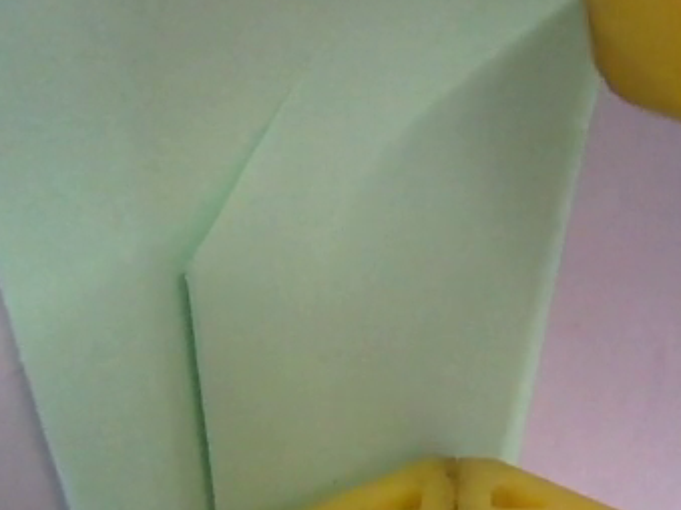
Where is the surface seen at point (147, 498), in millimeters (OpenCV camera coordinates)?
(-18, 23, 81)

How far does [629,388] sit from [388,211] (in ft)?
0.156

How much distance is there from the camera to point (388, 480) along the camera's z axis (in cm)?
8.6

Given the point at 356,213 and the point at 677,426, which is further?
the point at 677,426

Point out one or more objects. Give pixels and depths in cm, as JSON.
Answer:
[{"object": "pale green paper", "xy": [302, 89], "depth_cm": 8.1}]

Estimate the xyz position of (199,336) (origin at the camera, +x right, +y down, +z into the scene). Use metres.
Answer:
(-0.013, 0.008, 0.079)

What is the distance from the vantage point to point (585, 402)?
10.4 centimetres

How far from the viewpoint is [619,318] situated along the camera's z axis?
0.105 meters

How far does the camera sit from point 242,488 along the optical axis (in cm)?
8.4

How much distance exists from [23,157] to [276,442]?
0.037m

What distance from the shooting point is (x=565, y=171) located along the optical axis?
97 millimetres

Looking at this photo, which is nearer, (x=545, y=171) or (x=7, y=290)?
(x=7, y=290)

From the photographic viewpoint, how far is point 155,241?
0.254 feet

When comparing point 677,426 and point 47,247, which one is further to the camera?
point 677,426

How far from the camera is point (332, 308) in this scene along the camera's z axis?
84 millimetres

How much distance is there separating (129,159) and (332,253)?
0.073ft

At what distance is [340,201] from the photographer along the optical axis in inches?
3.27

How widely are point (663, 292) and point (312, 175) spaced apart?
57mm
